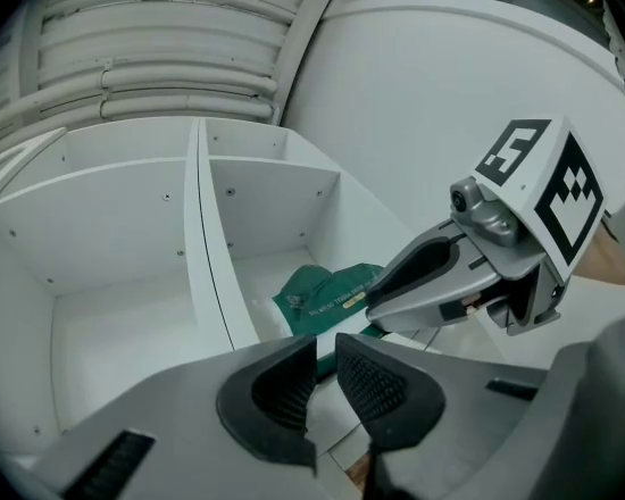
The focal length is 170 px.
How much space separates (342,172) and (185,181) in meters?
0.299

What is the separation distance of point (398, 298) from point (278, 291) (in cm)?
30.9

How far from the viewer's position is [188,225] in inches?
5.09

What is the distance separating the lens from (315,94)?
0.900m

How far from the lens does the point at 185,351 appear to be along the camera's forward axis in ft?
0.790

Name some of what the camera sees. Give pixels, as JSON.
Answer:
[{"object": "pack", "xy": [322, 293]}]

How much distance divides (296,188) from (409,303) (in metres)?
0.291

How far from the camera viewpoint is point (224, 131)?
1.334 ft

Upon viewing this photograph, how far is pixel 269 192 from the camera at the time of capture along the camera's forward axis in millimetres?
305

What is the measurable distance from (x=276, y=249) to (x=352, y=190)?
0.775 feet

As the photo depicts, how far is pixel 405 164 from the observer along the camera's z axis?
55.1 cm

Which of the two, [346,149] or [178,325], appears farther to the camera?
[346,149]

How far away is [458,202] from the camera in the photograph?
104 millimetres

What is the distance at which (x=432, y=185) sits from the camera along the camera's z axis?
485 mm

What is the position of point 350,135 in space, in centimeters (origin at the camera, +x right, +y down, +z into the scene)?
(18.1, -56.6, 74.1)

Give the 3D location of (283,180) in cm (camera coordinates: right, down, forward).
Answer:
(-5.4, -12.7, 29.8)

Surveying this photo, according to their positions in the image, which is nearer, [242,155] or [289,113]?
[242,155]

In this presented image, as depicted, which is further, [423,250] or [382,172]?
[382,172]
